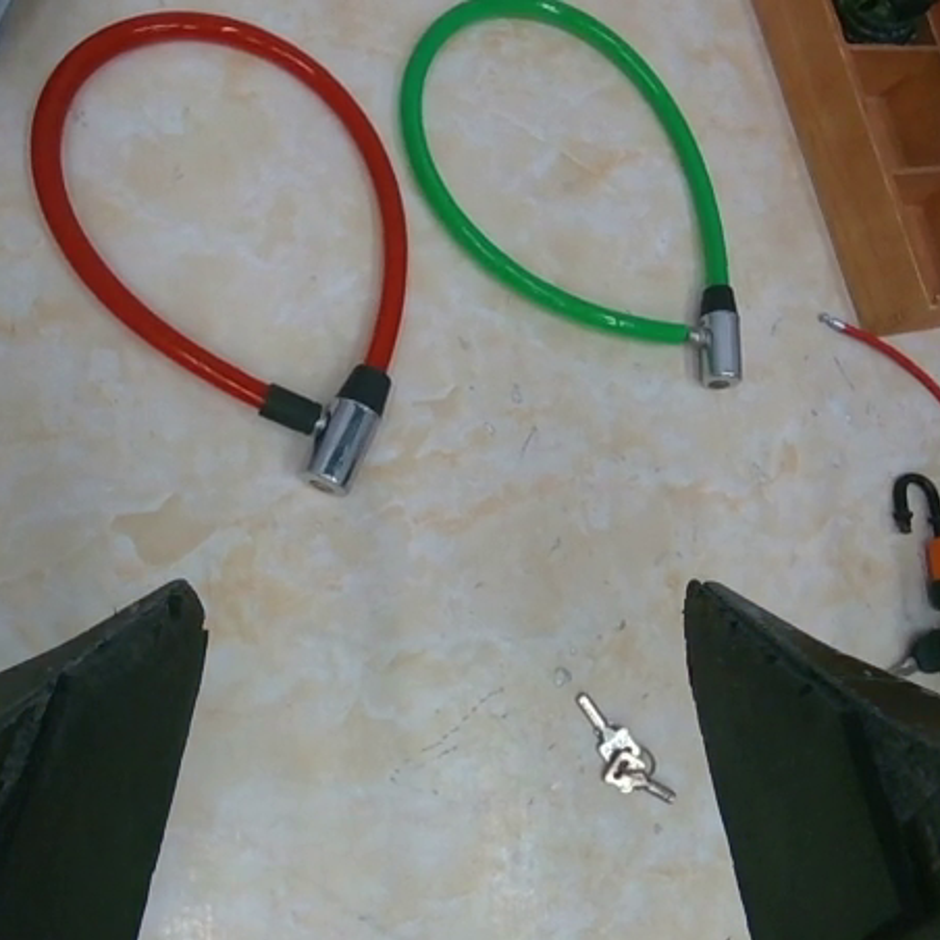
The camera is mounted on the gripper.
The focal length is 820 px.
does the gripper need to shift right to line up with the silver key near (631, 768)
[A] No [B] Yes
[B] Yes
